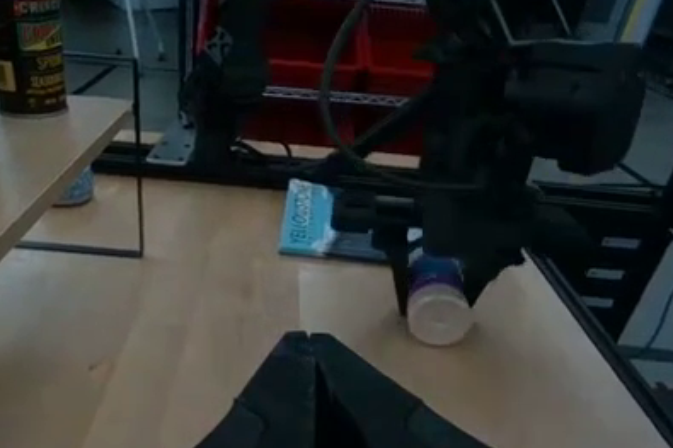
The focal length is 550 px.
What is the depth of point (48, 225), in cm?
56.6
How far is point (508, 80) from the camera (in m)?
0.35
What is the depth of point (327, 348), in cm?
9.8
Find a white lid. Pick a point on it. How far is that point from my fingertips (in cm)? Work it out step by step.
Where the fingertips would meet: pixel (314, 362), depth ≈ 11.0 cm
White lid: pixel (438, 310), depth ≈ 42.5 cm
Forward = object depth - fingertip depth = 42.5 - 11.0 = 31.5 cm
Right of the fingertips ≈ 12.5 cm
Down from the fingertips ≈ 1.6 cm
Distance = √(forward² + right² + down²) = √(31.5² + 12.5² + 1.6²) = 33.9 cm
